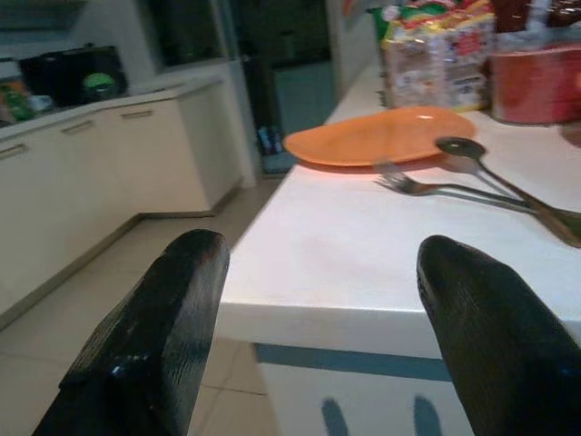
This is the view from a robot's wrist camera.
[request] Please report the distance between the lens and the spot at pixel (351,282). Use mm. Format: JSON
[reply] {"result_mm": 229}
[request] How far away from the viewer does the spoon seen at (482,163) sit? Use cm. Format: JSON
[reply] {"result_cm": 32.4}
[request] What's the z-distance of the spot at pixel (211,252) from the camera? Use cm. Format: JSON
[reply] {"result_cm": 8.8}
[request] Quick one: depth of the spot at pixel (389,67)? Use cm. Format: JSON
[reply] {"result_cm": 53.6}
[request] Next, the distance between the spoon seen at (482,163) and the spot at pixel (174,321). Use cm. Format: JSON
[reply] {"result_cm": 32.7}
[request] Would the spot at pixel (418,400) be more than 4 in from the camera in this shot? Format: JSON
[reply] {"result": true}
